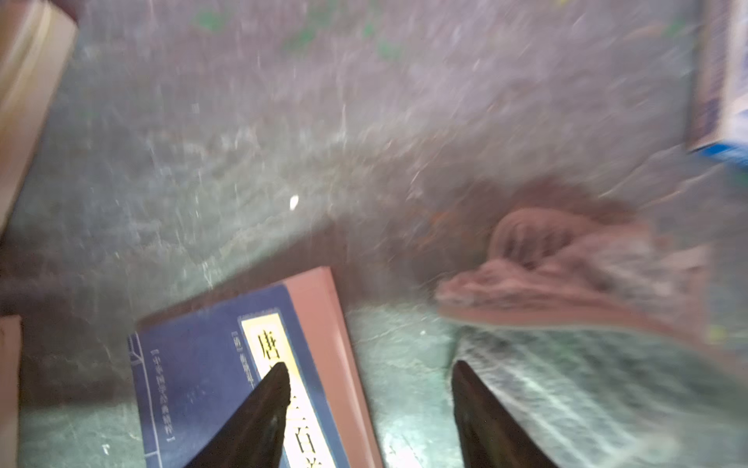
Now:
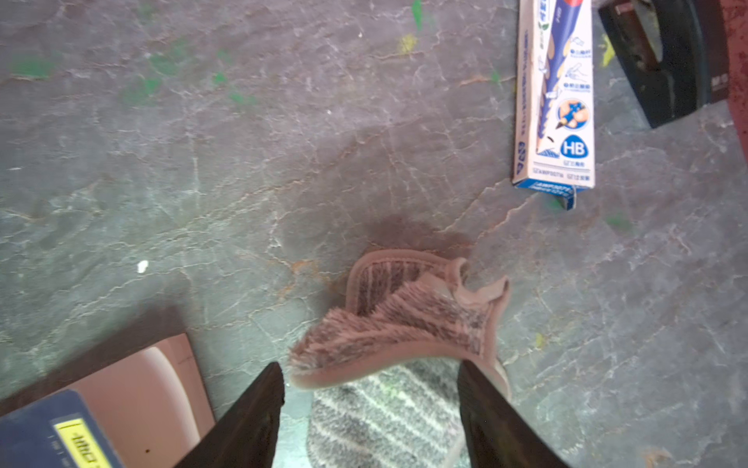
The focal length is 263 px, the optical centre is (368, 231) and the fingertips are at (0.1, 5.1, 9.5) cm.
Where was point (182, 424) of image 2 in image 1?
[335, 348]
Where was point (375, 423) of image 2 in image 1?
[534, 382]
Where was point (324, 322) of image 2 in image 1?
[482, 268]
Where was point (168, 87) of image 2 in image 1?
[322, 38]
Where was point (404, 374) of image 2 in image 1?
[582, 340]
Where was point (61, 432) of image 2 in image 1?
[246, 328]
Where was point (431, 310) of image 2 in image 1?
[624, 266]
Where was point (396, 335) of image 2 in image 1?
[578, 297]
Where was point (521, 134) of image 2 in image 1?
[712, 90]
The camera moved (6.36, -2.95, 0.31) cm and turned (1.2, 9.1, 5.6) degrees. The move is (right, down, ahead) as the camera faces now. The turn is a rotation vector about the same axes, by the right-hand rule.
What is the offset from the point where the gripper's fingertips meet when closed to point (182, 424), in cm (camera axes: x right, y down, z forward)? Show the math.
Match in image 1: (335, 348)
Lens distortion: small
With the camera's turn undone = (335, 348) rotated by (-1.2, -9.1, -5.6) degrees = (303, 363)
Shift in x = 303 - 182 = 121 px
Pixels from centre = 303 - 368 = -65 px
Depth = (focal length * move right - pixels from centre * move ahead) / shift = (263 * 6.36 - (-65) * 0.31) / 121 = (1672.68 - (-20.15)) / 121 = 1692.83 / 121 = 14.0 cm
Right of the camera ≈ -10.0 cm
Down from the camera ≈ 9.6 cm
From the fingertips = (right, down, depth) - fingertips = (-10.0, 9.6, 14.0) - (0.1, 5.1, 9.5) = (-10.1, 4.5, 4.5) cm
Between the fingers? no
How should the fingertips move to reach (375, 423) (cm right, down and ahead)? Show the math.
Match in image 1: (534, 382)
Lens distortion: small
With the camera's turn undone = (534, 382) rotated by (-1.2, -9.1, -5.6) degrees = (495, 362)
Shift in x = 495 - 375 = 120 px
Pixels from centre = 495 - 368 = 127 px
Depth = (focal length * move right - pixels from centre * move ahead) / shift = (263 * 6.36 - 127 * 0.31) / 120 = (1672.68 - 39.37) / 120 = 1633.31 / 120 = 13.6 cm
Right of the camera ≈ 0.4 cm
Down from the camera ≈ 9.3 cm
From the fingertips = (right, down, depth) - fingertips = (0.4, 9.3, 13.6) - (0.1, 5.1, 9.5) = (0.3, 4.2, 4.1) cm
Between the fingers? no
